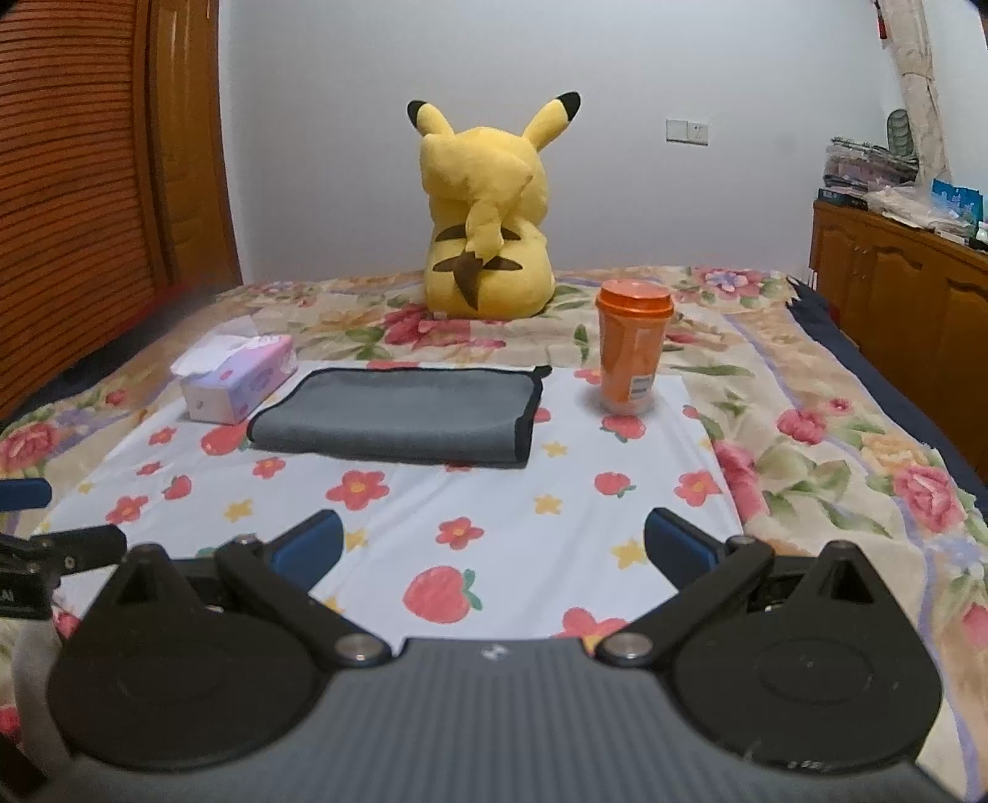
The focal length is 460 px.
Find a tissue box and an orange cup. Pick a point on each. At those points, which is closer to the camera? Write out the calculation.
Tissue box: pixel (224, 394), depth ≈ 46.6 cm
Orange cup: pixel (636, 311), depth ≈ 41.9 cm
Compare the depths: 41.9 < 46.6
Answer: orange cup
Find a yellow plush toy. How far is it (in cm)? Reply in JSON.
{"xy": [485, 185], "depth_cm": 67.2}
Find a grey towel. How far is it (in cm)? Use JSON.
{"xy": [475, 416], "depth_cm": 45.6}
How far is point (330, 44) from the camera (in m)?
1.333
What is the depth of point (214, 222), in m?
1.611
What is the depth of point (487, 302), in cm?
76.2
